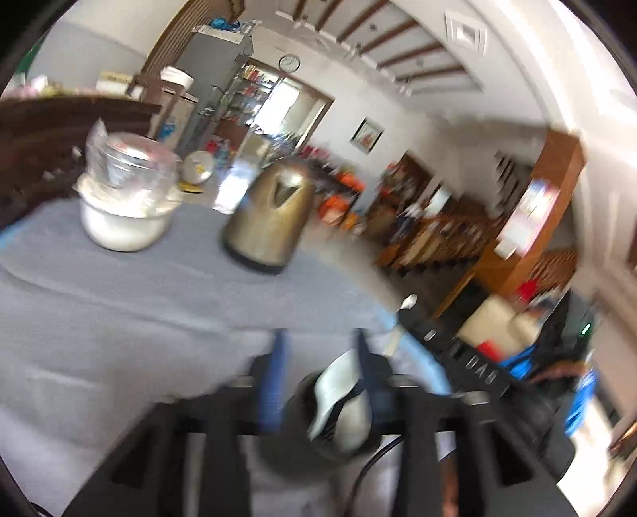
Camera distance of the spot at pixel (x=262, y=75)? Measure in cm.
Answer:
314
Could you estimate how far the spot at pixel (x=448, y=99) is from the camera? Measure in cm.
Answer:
245
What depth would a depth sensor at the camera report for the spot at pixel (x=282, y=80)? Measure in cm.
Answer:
330
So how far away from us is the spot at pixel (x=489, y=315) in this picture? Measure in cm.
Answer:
148
